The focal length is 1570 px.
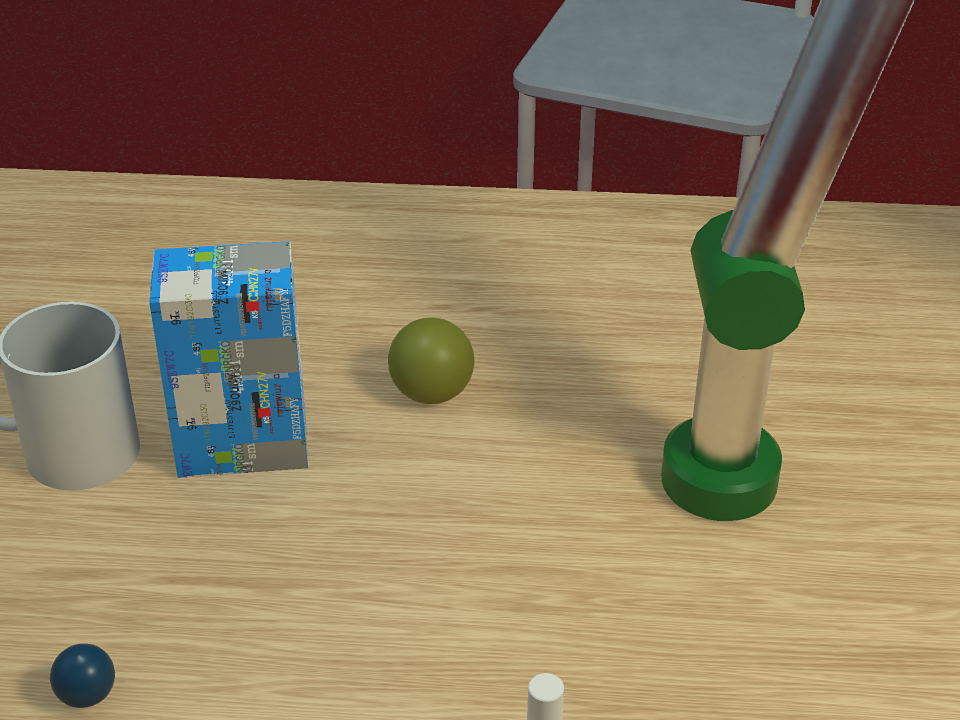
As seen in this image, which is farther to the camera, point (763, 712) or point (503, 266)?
point (503, 266)

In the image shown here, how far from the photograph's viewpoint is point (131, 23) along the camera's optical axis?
12.226 feet

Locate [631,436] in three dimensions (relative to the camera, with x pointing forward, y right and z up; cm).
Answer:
(119.5, 11.5, -5.8)

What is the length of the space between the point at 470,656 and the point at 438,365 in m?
0.244

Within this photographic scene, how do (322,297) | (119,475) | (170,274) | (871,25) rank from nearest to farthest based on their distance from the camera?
(871,25) < (170,274) < (119,475) < (322,297)

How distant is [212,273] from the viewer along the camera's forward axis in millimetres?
1081

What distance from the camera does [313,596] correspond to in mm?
1067

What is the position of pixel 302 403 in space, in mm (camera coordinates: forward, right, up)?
(1135, -128, -31)

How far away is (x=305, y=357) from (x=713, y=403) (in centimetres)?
35.6

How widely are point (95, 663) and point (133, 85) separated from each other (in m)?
2.696

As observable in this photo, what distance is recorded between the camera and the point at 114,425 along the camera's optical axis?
113.2cm

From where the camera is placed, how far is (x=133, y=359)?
1.265m

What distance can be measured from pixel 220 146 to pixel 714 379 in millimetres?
2381

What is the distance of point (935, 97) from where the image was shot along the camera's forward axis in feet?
11.364

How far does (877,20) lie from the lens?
895mm

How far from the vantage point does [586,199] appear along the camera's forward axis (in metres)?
1.449
